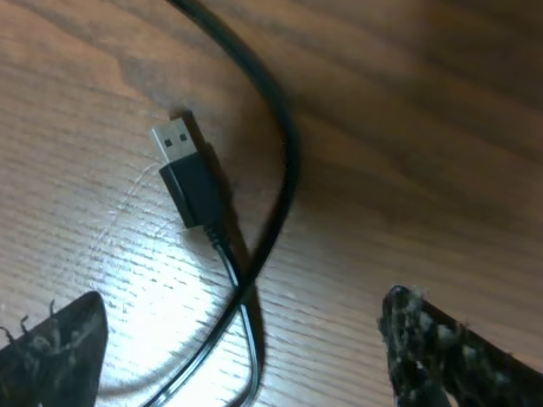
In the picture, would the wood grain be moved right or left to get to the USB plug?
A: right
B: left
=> B
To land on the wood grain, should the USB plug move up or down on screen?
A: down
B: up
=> B
